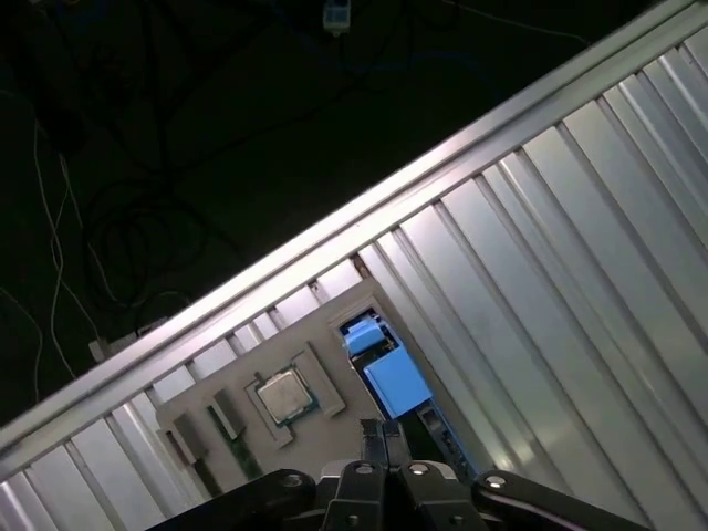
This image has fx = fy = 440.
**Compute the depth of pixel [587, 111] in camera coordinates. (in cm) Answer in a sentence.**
The estimated depth of pixel [587, 111] from the camera is 35 centimetres.

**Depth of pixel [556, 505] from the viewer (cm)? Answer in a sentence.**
Looking through the camera, pixel [556, 505] is about 10 centimetres away.

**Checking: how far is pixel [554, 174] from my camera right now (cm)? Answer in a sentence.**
Pixel [554, 174] is at a depth of 35 centimetres.

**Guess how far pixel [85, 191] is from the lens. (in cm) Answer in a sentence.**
Relative to the camera, pixel [85, 191] sits at a depth of 119 centimetres.

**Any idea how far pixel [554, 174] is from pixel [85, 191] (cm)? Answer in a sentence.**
The vector from pixel [554, 174] to pixel [85, 191] has a length of 124 centimetres.

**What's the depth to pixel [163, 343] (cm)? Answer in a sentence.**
Pixel [163, 343] appears at a camera distance of 35 centimetres.

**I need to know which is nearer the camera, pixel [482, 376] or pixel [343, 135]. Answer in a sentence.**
Of pixel [482, 376] and pixel [343, 135], the shallower in depth is pixel [482, 376].

